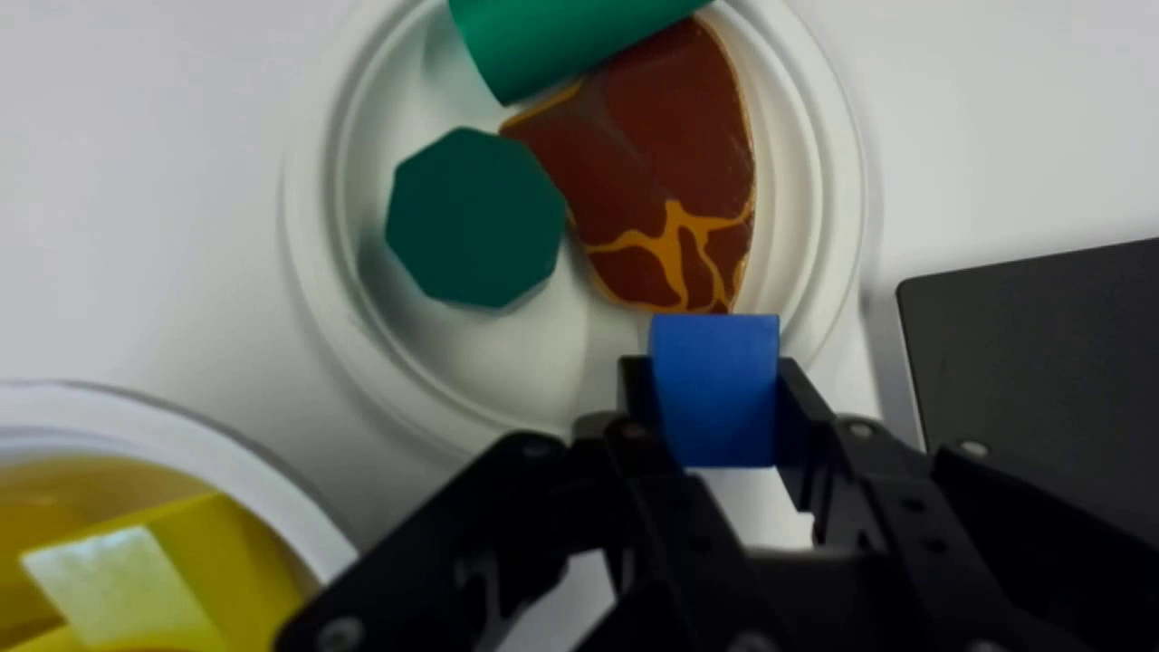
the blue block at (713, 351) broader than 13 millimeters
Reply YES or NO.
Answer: YES.
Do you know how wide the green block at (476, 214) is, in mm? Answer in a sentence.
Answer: To fit around the green block at (476, 214), the fingers should spread 39 millimeters.
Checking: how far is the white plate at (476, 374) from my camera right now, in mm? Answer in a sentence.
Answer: The picture puts the white plate at (476, 374) at a depth of 175 millimeters.
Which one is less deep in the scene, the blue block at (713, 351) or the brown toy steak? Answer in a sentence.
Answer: Out of the blue block at (713, 351) and the brown toy steak, closest to the camera is the blue block.
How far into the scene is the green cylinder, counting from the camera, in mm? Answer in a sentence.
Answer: Seen from the camera, the green cylinder lies at a depth of 154 millimeters.
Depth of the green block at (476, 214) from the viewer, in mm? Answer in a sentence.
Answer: From the viewpoint of this photo, the green block at (476, 214) is 153 millimeters away.
